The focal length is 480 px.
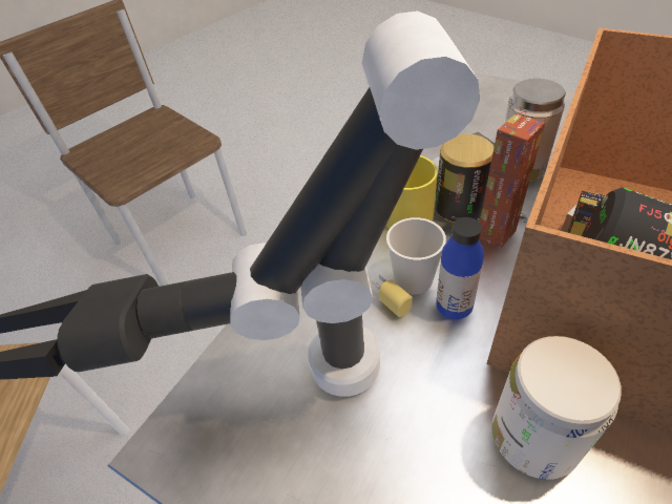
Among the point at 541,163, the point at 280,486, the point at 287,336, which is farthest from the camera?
the point at 541,163

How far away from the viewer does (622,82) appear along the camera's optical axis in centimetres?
65.0

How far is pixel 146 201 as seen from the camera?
222.4 centimetres

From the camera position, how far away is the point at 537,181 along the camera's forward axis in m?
0.76

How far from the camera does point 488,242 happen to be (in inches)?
26.77

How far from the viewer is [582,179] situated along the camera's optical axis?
2.470ft

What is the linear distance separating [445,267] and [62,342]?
38.5 cm

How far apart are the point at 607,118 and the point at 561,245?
1.343 ft

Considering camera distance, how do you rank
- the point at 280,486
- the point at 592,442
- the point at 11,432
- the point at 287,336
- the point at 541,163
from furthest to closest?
the point at 11,432
the point at 541,163
the point at 287,336
the point at 280,486
the point at 592,442

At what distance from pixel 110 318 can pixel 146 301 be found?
3.4cm

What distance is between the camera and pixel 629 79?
64.3cm

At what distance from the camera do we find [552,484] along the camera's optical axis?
0.46 metres

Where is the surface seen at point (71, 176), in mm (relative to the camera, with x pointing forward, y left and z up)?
(2403, 1315, 374)

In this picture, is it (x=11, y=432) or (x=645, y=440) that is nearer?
(x=645, y=440)

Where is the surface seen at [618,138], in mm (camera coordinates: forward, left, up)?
(702, -412, 166)

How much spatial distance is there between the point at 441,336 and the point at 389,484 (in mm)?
184

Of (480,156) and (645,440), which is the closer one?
(645,440)

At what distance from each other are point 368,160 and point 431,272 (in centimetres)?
29.7

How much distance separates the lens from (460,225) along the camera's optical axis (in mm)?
517

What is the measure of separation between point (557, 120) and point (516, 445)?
46.0 cm

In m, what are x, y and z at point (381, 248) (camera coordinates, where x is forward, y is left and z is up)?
(0.691, -0.065, 0.005)

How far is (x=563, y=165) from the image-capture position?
2.533 ft

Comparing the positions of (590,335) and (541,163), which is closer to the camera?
(590,335)
